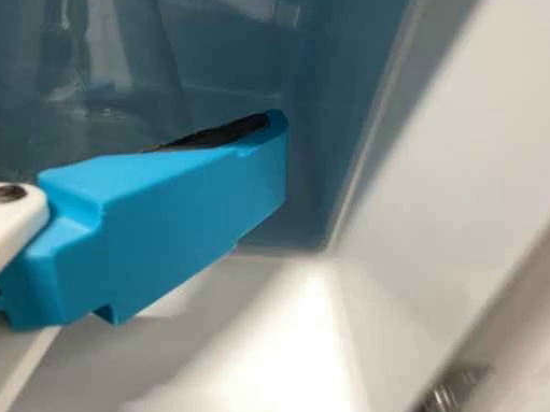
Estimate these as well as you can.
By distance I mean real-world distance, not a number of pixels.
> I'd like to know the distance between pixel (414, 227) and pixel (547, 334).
4.4 centimetres
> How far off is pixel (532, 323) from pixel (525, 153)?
4.1 centimetres
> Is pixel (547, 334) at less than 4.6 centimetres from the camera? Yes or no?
no
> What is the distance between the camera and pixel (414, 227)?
14.0 centimetres
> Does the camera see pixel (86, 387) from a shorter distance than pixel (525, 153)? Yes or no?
no
